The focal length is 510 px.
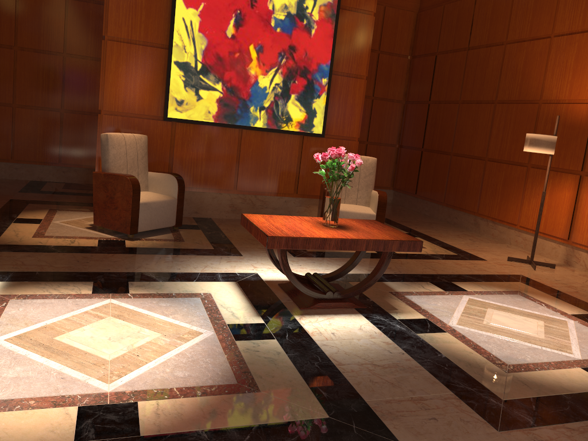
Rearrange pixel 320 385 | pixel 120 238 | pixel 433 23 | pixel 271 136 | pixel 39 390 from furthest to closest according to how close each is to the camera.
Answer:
pixel 433 23 > pixel 271 136 > pixel 120 238 > pixel 320 385 > pixel 39 390

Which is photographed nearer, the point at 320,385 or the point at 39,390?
the point at 39,390

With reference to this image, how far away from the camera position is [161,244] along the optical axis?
15.7ft

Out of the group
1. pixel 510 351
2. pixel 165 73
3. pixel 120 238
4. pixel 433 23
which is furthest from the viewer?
pixel 433 23

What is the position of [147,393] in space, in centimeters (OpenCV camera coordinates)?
(-65, 86, 227)

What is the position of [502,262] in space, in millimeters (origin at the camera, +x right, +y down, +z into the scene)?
(2328, 691, 5674)

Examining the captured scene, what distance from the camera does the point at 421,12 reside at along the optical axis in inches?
353

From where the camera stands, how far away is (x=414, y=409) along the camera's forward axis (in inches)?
94.0

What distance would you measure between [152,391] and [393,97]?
25.7 ft

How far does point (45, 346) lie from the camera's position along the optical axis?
8.50ft

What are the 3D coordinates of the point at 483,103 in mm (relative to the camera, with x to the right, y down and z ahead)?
(2735, -1403, 7356)

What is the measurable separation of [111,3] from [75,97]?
2461 millimetres

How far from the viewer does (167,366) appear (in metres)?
2.53

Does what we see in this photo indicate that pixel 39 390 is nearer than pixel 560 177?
Yes

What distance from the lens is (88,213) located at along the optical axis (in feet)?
18.8

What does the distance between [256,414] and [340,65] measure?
5.05 metres

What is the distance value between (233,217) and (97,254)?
231 centimetres

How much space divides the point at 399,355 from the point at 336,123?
13.4ft

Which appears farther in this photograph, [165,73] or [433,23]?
[433,23]

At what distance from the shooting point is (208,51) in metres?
5.83

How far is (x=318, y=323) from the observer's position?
3.30 m

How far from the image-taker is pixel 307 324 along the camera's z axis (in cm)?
327

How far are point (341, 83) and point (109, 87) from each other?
9.20ft
